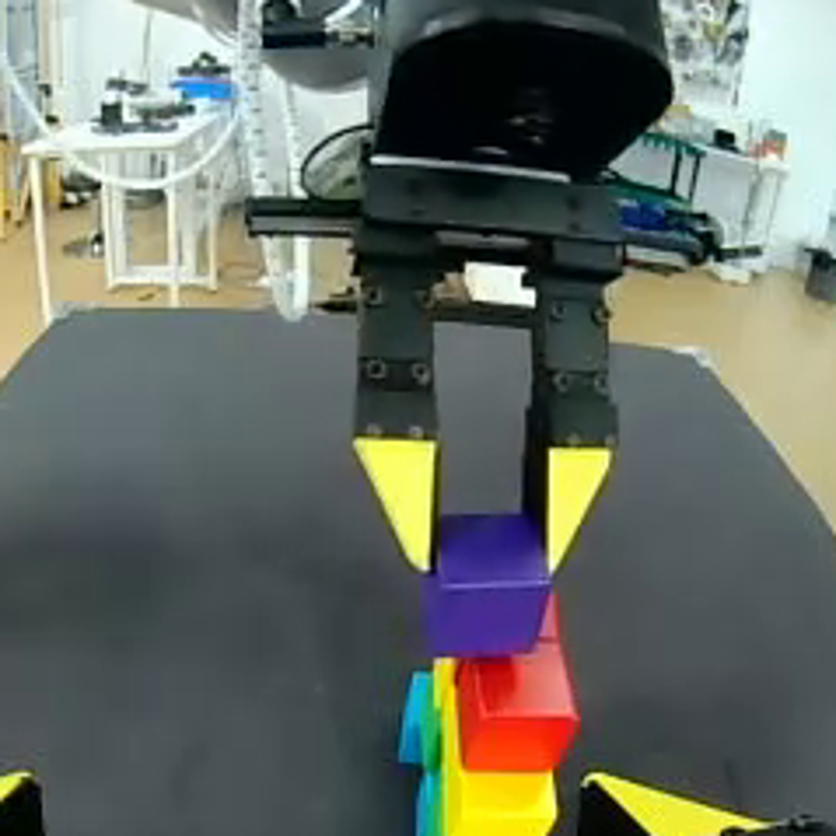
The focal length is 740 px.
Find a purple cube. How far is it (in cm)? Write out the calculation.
Pixel: (491, 571)
Endpoints: (486, 515), (486, 655)
Apparent size = 655 - 515 = 140 px
Actual size ≈ 3.9 cm
Depth = focal length · actual size / apparent size = 740 · 3.9 / 140 = 20.6 cm
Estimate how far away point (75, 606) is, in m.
0.39
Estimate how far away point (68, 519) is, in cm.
44.4
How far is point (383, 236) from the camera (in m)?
0.19
